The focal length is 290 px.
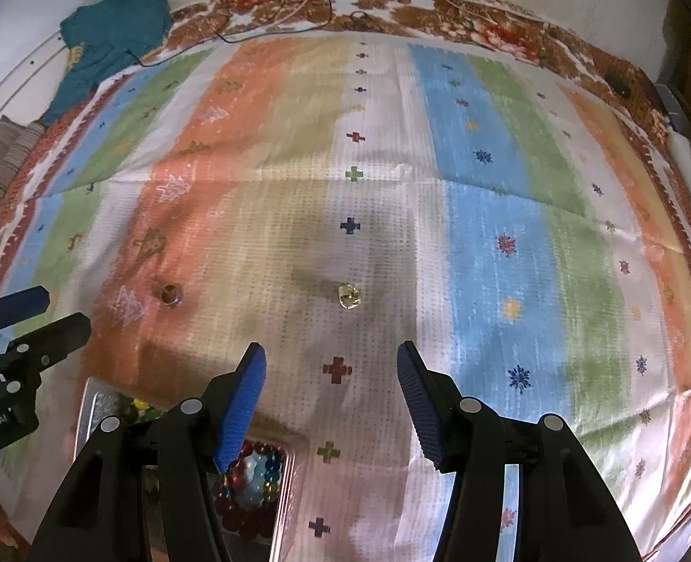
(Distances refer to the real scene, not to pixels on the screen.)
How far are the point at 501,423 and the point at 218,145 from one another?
35.1cm

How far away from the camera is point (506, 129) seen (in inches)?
12.15

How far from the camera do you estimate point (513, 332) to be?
0.207 metres

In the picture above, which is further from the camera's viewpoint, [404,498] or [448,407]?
[404,498]

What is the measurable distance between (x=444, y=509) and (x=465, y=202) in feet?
0.836

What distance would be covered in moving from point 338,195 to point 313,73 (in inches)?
9.77

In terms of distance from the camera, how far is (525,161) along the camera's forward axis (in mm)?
284

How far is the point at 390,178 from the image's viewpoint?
0.261 metres

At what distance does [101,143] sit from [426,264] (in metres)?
0.518

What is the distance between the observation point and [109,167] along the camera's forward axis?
28.5 cm

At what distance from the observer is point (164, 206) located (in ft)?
0.838

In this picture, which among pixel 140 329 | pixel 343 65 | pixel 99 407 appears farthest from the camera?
pixel 343 65

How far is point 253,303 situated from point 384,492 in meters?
0.166

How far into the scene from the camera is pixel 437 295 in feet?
0.714

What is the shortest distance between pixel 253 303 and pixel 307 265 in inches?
2.04

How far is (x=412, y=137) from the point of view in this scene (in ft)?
0.945

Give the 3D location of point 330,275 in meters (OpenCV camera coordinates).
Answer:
(-0.012, -0.004, 0.226)

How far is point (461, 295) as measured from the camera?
0.218 m

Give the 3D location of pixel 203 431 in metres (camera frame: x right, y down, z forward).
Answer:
(-0.039, 0.042, 0.067)

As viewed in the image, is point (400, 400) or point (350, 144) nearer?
point (400, 400)

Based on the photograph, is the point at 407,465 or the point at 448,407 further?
the point at 407,465

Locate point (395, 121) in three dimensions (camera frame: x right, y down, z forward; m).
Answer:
(0.059, -0.182, 0.300)

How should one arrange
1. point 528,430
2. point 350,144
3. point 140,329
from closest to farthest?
point 528,430
point 140,329
point 350,144
